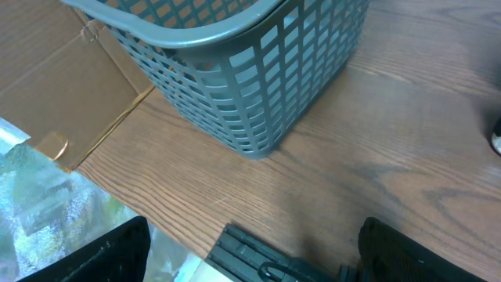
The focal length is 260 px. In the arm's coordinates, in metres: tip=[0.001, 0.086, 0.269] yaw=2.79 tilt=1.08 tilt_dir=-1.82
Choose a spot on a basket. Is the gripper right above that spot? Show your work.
Basket: pixel (240, 58)
Where the gripper would land: below the image
Offset right in the image ≈ -0.020 m
Offset up in the image ≈ 0.170 m
Image right, in the arm's axes = (cos(yaw), sin(yaw)) = (cos(2.79), sin(2.79)) = (-0.939, 0.344)
Image up, in the arm's axes = (-sin(yaw), cos(yaw)) = (-0.344, -0.939)
Move = offset right * image right + offset up * image up = -0.020 * (-0.939, 0.344) + 0.170 * (-0.344, -0.939) = (-0.040, -0.167) m
Goal = tip + move = (0.001, 0.086) + (-0.040, -0.167) = (-0.039, -0.081) m
Distance to move = sqrt((-0.040)^2 + (-0.167)^2) = 0.172 m
Lined up (within 0.02 m)? 0.172 >= 0.02, so no
